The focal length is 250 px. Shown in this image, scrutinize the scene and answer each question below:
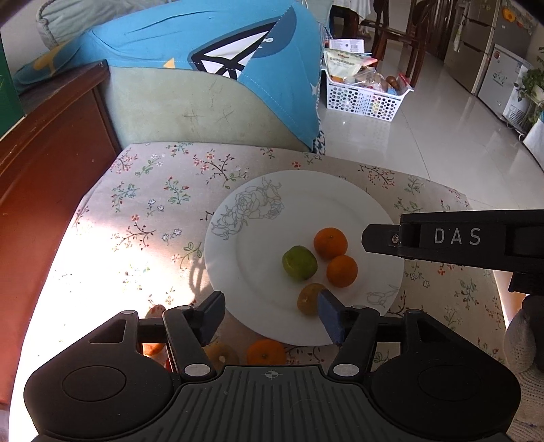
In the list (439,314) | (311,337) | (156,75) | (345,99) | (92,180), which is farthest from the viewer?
(345,99)

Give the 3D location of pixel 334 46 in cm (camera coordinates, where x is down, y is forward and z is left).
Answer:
(-100.4, 104.8, -32.6)

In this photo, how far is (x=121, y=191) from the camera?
30.6 cm

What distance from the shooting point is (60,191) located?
0.249m

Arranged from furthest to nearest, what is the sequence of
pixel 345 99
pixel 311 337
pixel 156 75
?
pixel 345 99 > pixel 156 75 > pixel 311 337

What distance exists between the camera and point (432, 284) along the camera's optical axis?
24.4 centimetres

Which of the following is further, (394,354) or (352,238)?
(352,238)

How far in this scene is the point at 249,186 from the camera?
29.3 centimetres

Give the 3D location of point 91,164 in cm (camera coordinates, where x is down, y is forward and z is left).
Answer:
(-10.8, 30.3, 27.4)

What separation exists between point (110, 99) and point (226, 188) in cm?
25.2

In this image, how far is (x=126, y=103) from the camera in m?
0.304

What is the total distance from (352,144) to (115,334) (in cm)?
106.4

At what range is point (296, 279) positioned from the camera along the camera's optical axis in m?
0.232

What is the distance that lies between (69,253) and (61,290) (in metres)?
0.051

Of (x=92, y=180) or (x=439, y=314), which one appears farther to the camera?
(x=92, y=180)

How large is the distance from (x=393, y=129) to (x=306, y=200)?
1059mm

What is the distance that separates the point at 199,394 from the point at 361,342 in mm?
51

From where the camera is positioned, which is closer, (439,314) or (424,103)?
(439,314)

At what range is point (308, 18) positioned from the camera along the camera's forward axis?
211 mm

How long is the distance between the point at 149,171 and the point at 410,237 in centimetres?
34.4

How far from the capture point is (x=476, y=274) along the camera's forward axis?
0.250 meters

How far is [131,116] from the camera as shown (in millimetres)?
323

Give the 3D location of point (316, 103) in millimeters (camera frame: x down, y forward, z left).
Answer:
(-176, 304, -57)
